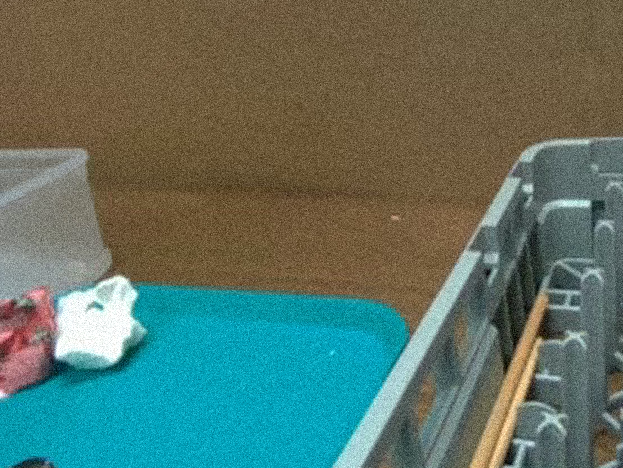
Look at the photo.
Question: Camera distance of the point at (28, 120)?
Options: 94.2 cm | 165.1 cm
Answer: 94.2 cm

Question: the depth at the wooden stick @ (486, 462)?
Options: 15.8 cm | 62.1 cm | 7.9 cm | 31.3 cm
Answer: 31.3 cm

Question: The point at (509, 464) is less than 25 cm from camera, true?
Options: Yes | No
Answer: No

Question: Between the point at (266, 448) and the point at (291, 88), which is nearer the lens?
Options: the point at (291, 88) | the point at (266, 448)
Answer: the point at (266, 448)

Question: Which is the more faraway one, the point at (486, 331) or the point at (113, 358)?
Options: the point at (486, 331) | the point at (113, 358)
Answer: the point at (113, 358)

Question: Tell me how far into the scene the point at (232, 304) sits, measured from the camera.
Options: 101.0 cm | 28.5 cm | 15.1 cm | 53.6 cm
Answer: 53.6 cm

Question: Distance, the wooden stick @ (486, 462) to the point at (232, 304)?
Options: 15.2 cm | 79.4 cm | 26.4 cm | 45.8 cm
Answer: 26.4 cm

